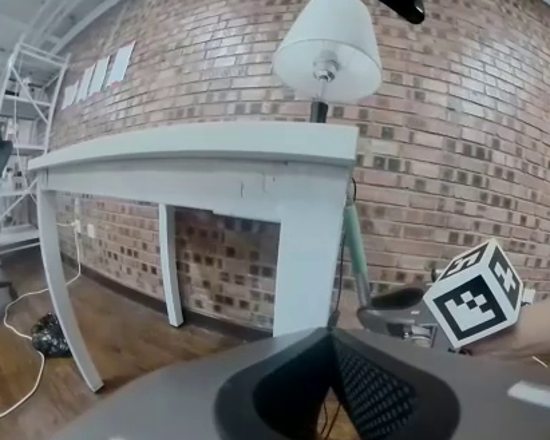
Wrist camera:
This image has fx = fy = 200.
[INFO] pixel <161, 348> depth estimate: 80.4 centimetres
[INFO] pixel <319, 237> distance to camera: 15.8 centimetres
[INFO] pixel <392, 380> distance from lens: 4.8 centimetres
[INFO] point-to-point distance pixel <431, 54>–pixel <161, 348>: 173.2 centimetres
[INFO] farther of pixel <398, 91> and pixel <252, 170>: Pixel <398, 91>
